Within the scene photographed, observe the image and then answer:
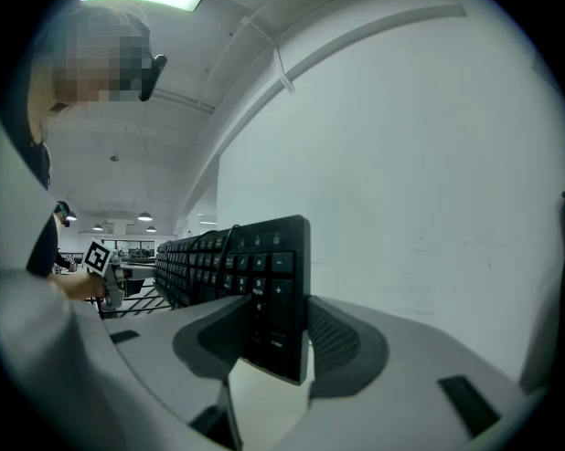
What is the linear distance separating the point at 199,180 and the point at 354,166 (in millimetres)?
2155

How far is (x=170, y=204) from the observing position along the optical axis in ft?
16.420

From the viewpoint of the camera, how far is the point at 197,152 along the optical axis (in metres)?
2.392

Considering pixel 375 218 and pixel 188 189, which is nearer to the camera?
pixel 375 218

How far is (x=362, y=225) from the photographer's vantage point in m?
0.393

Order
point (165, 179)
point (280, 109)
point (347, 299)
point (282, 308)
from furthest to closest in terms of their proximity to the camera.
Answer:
point (165, 179) → point (280, 109) → point (347, 299) → point (282, 308)

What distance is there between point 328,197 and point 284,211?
221 mm

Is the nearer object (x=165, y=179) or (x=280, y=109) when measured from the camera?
(x=280, y=109)

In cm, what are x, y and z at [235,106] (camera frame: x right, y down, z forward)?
(-52.8, -134.7, 122.6)

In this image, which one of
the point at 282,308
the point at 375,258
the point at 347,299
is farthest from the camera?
the point at 347,299

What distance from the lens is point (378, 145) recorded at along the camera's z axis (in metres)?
0.356

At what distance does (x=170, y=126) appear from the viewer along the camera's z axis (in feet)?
6.883

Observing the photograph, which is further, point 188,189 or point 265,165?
point 188,189

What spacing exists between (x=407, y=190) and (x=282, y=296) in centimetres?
43.4

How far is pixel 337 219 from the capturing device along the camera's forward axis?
0.452 m

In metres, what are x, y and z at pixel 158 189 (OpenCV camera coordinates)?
(-4.750, -1.400, 4.154)

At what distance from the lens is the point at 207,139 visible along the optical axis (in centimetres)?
191.1

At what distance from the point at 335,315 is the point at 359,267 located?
1.263ft

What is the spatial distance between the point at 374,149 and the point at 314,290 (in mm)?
545

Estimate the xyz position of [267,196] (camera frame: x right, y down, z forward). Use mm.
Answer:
(-81, -156, 732)

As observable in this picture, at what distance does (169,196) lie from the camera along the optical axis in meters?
4.642

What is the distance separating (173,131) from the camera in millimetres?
2240

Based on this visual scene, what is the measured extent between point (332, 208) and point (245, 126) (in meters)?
1.094
